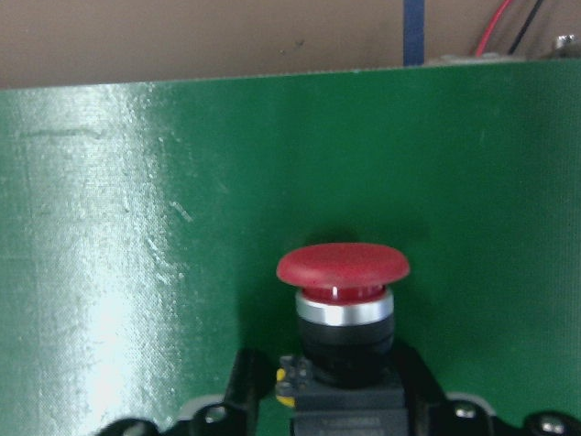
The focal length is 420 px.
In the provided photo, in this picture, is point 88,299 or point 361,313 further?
point 88,299

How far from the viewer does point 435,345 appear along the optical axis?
0.151 metres

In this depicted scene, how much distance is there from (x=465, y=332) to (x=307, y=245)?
0.211ft

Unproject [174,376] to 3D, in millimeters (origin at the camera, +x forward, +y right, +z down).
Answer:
(156, -43, 58)

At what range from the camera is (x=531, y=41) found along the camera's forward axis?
0.673 feet

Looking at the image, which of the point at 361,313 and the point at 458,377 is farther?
the point at 458,377

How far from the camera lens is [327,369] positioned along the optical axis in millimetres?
133

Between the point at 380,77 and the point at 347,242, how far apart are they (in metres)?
0.057

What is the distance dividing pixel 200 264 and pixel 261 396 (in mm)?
52

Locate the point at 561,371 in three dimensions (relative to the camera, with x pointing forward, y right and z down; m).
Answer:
(0.150, 0.097, 0.055)

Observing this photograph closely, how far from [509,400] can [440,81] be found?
116 millimetres

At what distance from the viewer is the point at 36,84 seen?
0.708 ft

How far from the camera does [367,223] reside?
0.149m

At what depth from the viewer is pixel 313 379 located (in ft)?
0.444

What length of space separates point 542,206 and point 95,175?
0.157 metres

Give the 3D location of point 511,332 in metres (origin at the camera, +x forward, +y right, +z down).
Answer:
(0.150, 0.079, 0.041)

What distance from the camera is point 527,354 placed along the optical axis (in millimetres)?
150

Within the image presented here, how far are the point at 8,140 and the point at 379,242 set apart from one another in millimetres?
136

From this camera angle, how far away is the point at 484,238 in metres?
0.148

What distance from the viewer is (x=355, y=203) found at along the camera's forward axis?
0.486 feet
